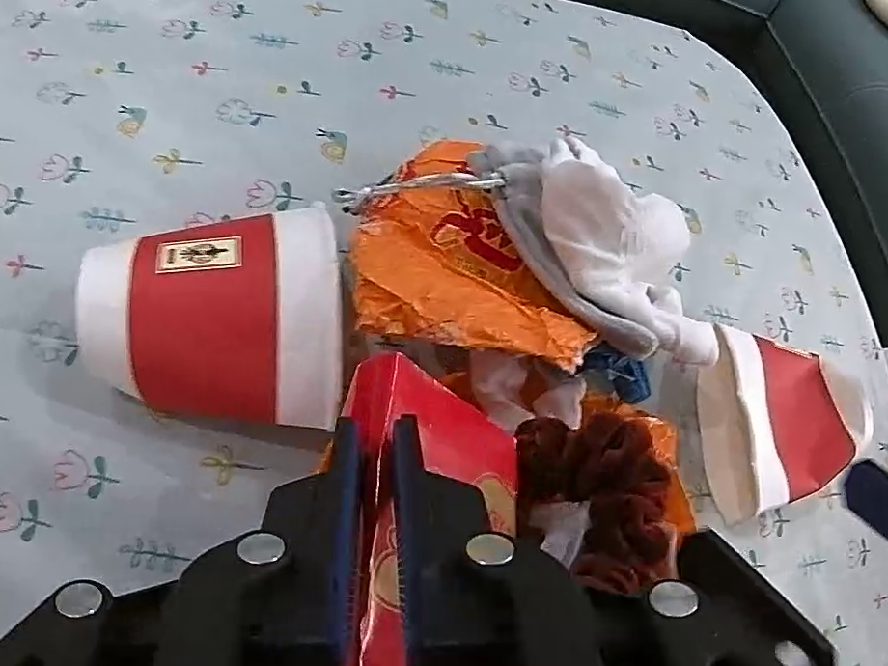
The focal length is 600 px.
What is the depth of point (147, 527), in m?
0.180
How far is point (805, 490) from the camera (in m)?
0.195
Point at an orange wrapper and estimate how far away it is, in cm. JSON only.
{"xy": [440, 272], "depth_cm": 18.3}
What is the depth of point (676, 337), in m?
0.184
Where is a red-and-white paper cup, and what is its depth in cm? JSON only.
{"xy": [220, 319], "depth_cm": 18.2}
